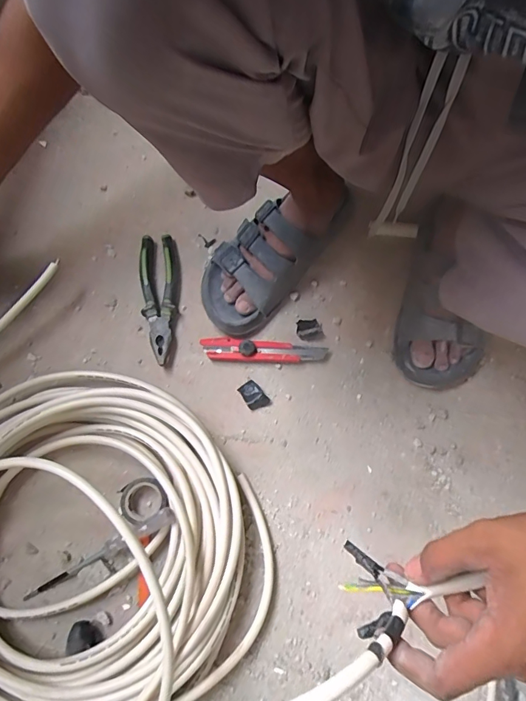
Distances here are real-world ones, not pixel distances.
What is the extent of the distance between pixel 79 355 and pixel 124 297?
0.328 feet

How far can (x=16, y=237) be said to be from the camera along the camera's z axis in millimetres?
644

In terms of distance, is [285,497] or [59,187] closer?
[285,497]

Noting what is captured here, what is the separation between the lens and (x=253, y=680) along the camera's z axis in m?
0.476

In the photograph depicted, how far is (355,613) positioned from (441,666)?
0.296 metres

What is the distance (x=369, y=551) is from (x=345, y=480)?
0.275ft

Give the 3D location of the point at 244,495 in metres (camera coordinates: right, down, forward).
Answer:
(-0.023, 0.178, 0.534)

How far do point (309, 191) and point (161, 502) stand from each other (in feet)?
1.468

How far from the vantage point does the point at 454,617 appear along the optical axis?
26.6 centimetres

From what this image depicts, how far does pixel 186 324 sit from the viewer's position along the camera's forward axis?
0.602 m

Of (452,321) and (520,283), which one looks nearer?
(520,283)

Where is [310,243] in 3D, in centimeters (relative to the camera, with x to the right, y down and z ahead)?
(6.6, -14.7, 59.6)

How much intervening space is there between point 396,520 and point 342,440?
0.113 meters

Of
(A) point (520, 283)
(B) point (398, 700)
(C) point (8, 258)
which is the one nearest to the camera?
(A) point (520, 283)

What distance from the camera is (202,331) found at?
59.9 cm

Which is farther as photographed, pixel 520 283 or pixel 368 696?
pixel 368 696

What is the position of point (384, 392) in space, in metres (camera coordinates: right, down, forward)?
(0.159, 0.056, 0.570)

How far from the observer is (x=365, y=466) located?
0.543 metres

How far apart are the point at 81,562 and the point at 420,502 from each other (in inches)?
16.22

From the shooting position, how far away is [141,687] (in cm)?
42.4

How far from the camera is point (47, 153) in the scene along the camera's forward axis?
691 millimetres

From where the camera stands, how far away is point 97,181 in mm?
676

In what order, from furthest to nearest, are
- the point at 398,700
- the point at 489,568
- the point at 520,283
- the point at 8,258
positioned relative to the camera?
the point at 8,258, the point at 398,700, the point at 520,283, the point at 489,568
